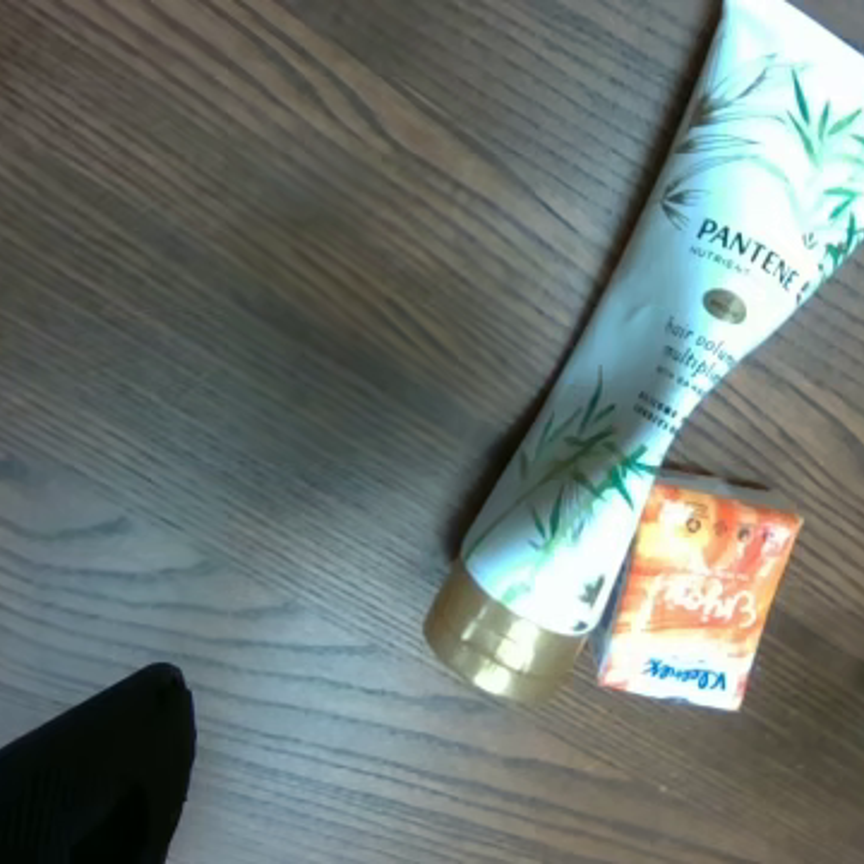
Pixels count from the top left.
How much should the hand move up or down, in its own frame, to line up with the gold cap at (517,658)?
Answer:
The gripper's vertical error to the gold cap at (517,658), expressed in its own frame, is 0.087m down.
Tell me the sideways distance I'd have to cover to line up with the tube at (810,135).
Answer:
The TCP must translate sideways to align with the tube at (810,135), by 0.075m right.
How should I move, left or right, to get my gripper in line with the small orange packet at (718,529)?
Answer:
Aligning the TCP with the small orange packet at (718,529) requires a shift to the right.
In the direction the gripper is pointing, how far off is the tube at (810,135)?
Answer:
Along the gripper's pointing direction, the tube at (810,135) lies ahead of the fingertips by 0.156m.
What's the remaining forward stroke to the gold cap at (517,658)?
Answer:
Along the gripper's pointing direction, the gold cap at (517,658) lies ahead of the fingertips by 0.105m.
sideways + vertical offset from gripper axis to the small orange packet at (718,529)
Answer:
To center the small orange packet at (718,529) on the tool axis, the gripper moves 0.058m right and 0.064m down.
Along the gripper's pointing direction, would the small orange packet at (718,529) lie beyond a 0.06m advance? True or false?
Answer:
true
